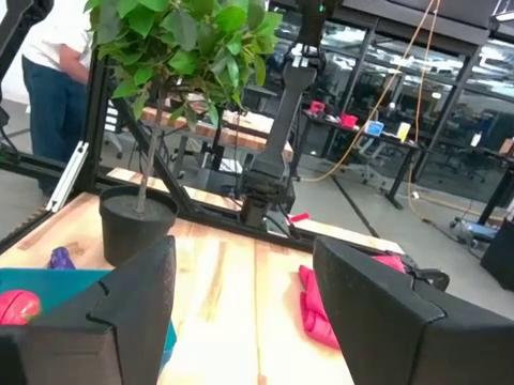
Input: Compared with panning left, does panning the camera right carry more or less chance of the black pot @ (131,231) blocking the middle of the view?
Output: Less.
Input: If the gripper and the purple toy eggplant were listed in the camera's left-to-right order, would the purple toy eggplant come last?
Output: No.
